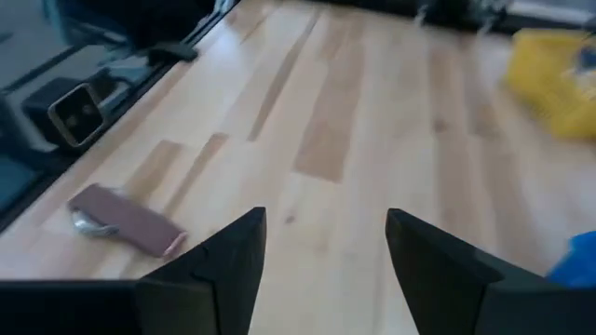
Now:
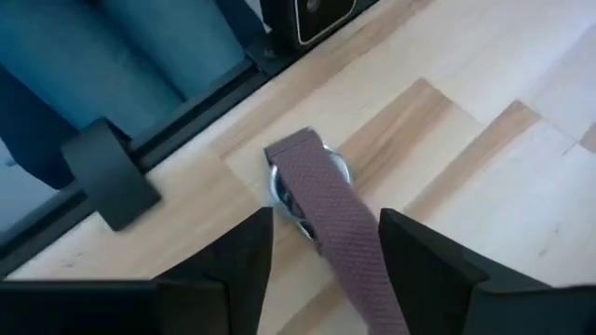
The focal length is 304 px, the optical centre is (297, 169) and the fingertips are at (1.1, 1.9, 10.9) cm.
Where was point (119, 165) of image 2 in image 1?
out of view
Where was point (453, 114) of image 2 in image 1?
[184, 149]
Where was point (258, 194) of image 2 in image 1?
[69, 231]
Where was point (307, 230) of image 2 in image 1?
[110, 232]
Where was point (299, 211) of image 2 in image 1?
[98, 222]
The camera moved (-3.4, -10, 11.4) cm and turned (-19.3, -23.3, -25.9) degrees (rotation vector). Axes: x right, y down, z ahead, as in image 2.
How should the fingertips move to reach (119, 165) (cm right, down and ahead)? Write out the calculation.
In image 1: out of view, so can't triangulate
Depth: about 14.4 cm
Right of the camera = (x - centre x) * depth / focal length = (119 - 297) * 14.4 / 304 = -8.4 cm
Down from the camera = (y - centre y) * depth / focal length = (165 - 169) * 14.4 / 304 = -0.2 cm
Offset = (right, down, depth) - fingertips = (-8.4, -0.2, 14.4) - (1.1, 1.9, 10.9) = (-9.5, -2.1, 3.5) cm
Is that point where the fingertips would close? no
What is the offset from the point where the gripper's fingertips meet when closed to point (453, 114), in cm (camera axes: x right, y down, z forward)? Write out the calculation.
In image 1: (184, 149)
Lens distortion: small
Without the rotation = (184, 149) rotated by (19.3, 23.3, 25.9) degrees = (350, 23)
Parallax in x = 350 - 453 = -103 px
Pixels from centre = 350 - 297 = 53 px
Depth = (focal length * move right - pixels from centre * move ahead) / parallax = (304 * (-3.4) - 53 * 11.4) / (-103) = (-1033.6 - 604.2) / (-103) = -1637.8 / (-103) = 15.9 cm
Right of the camera = (x - centre x) * depth / focal length = (453 - 297) * 15.9 / 304 = 8.2 cm
Down from the camera = (y - centre y) * depth / focal length = (114 - 169) * 15.9 / 304 = -2.9 cm
Offset = (right, down, depth) - fingertips = (8.2, -2.9, 15.9) - (1.1, 1.9, 10.9) = (7.1, -4.8, 5.0) cm
Is that point where the fingertips would close? no
